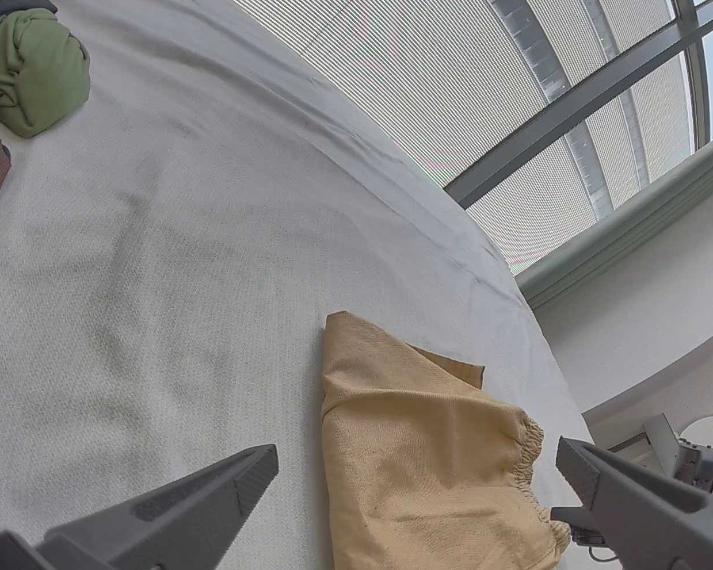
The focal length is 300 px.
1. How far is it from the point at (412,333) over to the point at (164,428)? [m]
0.262 meters or so.
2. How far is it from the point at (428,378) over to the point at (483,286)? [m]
0.543 meters or so.
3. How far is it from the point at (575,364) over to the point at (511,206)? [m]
1.116 meters or so.
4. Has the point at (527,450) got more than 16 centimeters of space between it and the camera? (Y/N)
Y
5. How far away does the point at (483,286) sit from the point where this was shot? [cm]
Somewhere near 71.3 centimeters.
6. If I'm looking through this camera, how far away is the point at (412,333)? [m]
I'd estimate 0.335 meters.
